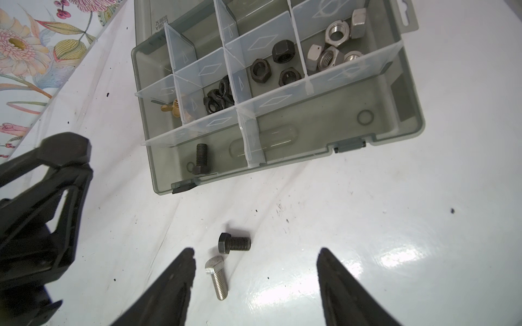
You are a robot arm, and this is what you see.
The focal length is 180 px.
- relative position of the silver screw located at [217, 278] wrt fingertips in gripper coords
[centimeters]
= left by 5.4 / down by 16.4 / forward by 9.3
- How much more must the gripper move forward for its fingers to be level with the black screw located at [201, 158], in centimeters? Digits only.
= 16.2
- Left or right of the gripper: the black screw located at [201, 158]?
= left
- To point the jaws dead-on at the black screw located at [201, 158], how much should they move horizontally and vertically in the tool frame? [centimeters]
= left by 7.6 / down by 2.7
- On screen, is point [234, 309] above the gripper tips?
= no
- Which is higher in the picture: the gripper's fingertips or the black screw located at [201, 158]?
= the black screw located at [201, 158]
